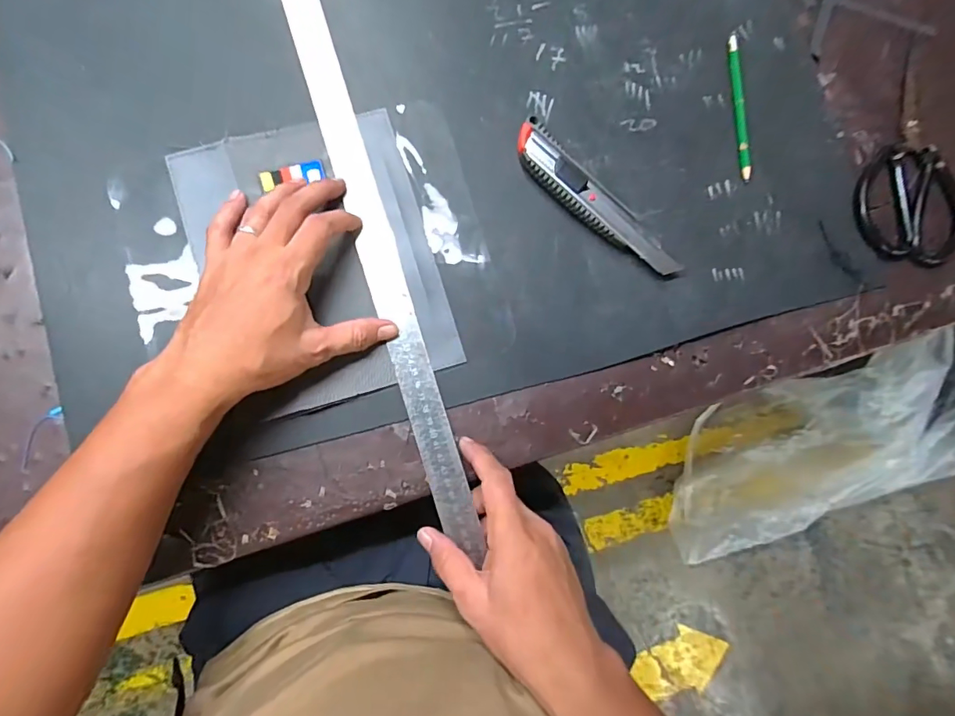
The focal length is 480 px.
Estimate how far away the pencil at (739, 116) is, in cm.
43.5
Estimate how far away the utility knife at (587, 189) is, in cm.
40.0
